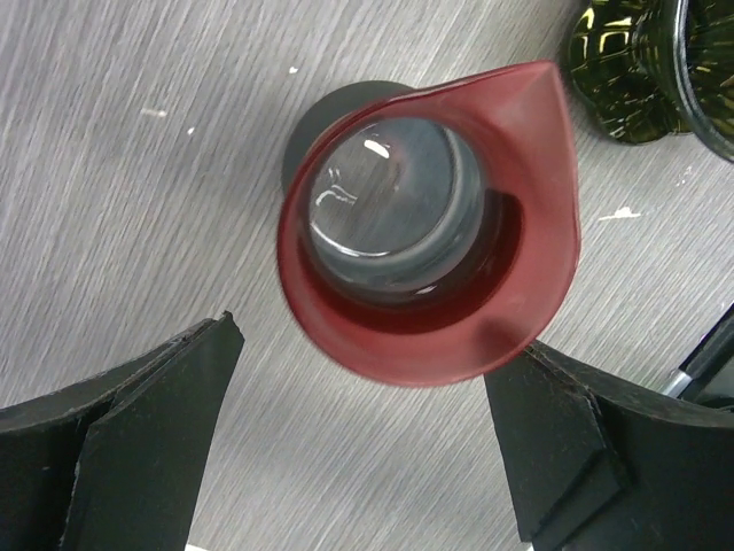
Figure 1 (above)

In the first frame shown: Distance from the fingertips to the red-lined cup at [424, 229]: 10 centimetres.
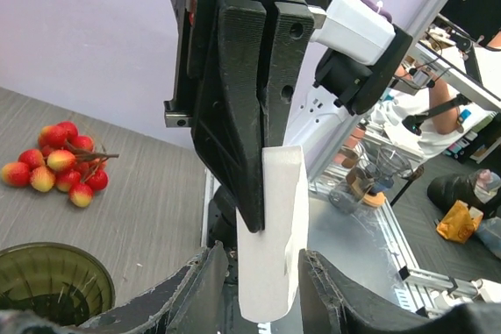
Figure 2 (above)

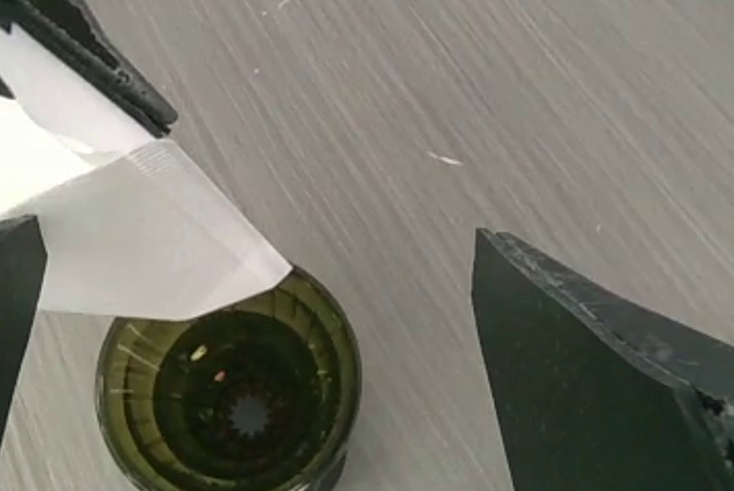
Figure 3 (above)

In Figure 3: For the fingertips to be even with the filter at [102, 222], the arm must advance 3 centimetres.
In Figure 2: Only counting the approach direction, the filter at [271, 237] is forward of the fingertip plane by 4 centimetres.
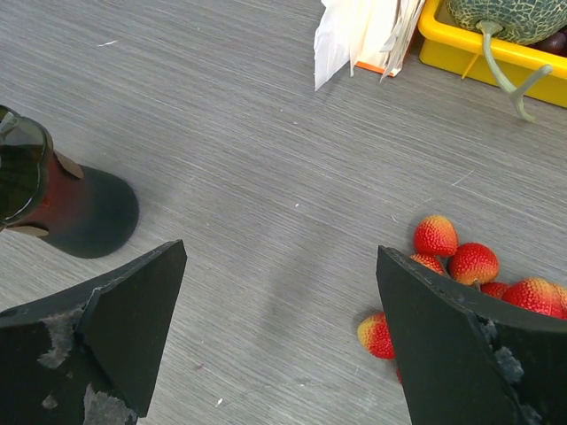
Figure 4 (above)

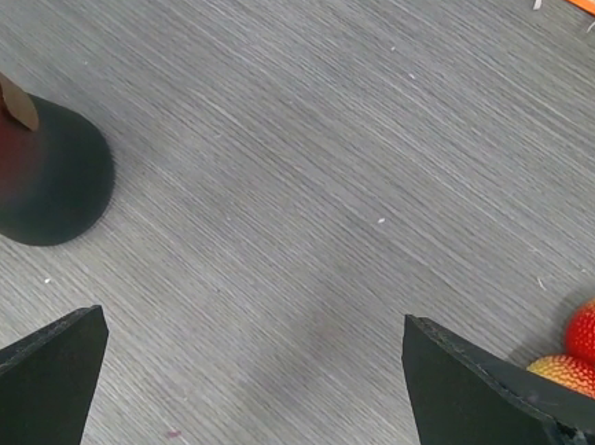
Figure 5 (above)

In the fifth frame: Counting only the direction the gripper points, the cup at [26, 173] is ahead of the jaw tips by 12 centimetres.
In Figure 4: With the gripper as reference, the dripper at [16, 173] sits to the left.
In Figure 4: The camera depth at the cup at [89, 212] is 29 centimetres.
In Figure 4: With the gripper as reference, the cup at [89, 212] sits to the left.
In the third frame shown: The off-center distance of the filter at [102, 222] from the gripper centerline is 4 centimetres to the left.
